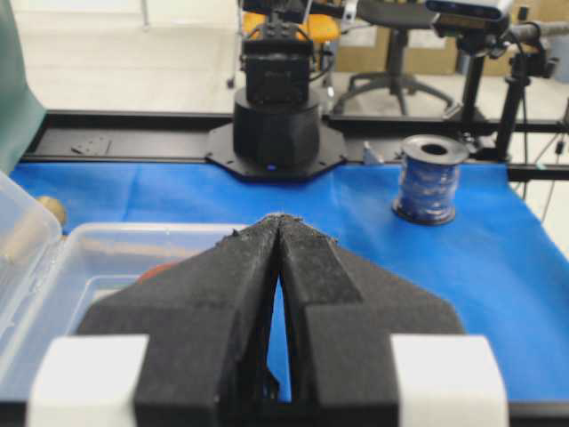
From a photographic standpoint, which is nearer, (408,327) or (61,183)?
(408,327)

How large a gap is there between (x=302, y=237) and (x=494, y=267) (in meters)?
0.504

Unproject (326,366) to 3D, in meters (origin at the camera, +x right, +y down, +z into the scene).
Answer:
(0.007, 0.022, 0.080)

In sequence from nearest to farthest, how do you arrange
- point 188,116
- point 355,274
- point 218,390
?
point 218,390 < point 355,274 < point 188,116

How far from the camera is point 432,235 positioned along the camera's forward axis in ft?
2.082

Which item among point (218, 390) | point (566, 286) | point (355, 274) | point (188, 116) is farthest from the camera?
point (188, 116)

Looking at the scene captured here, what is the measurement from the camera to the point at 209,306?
93 mm

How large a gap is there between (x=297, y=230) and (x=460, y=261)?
1.607ft

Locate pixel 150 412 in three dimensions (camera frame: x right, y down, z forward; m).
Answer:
(-0.016, 0.026, 0.073)

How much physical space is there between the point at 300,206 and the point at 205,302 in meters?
0.590

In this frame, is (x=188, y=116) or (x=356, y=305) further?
(x=188, y=116)

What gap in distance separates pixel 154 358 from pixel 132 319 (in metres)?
0.011

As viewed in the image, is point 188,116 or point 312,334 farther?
point 188,116

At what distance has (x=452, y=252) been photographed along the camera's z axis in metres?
0.607

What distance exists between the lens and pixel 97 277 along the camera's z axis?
51.7cm

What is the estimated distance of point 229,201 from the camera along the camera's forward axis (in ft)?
2.269

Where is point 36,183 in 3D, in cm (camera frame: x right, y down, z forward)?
(-30.4, -3.4, 72.2)

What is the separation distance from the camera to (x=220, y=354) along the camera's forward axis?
0.083 metres

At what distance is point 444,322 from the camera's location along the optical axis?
86 millimetres

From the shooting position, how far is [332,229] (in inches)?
25.29

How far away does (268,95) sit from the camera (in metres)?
0.723

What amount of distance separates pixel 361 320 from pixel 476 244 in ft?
1.880
